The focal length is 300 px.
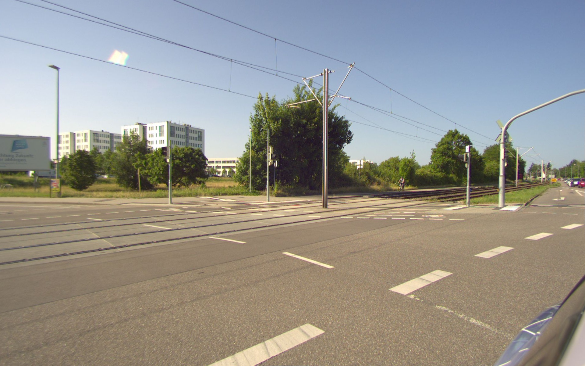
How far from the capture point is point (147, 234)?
8.49 meters

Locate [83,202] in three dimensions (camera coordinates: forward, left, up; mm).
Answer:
(17754, 12025, -1269)

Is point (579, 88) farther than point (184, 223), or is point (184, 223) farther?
point (579, 88)

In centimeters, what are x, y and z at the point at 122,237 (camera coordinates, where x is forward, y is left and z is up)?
(811, 446, -150)

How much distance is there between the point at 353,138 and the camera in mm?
32379

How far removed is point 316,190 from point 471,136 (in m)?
50.1

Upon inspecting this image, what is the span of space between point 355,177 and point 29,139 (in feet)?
131

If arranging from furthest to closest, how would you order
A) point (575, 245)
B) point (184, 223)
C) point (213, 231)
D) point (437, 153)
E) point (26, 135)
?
point (437, 153)
point (26, 135)
point (184, 223)
point (213, 231)
point (575, 245)

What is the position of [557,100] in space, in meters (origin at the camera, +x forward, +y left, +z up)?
(15.35, -13.64, 3.86)

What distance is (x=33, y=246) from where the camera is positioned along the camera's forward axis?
7.09 m

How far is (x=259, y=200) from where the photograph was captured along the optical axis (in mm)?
19950

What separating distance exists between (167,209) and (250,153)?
12.1 m

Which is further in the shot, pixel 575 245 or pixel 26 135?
pixel 26 135

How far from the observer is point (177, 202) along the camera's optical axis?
17.7m

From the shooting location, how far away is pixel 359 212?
14287 mm

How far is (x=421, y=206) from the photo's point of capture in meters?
17.0

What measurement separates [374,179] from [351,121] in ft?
38.1

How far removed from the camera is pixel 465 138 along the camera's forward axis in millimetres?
63027

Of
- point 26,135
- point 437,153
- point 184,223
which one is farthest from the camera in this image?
point 437,153

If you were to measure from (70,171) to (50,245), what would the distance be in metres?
67.2

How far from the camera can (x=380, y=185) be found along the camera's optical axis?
3912 centimetres

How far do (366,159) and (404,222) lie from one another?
3534 centimetres

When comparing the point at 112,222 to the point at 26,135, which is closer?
the point at 112,222
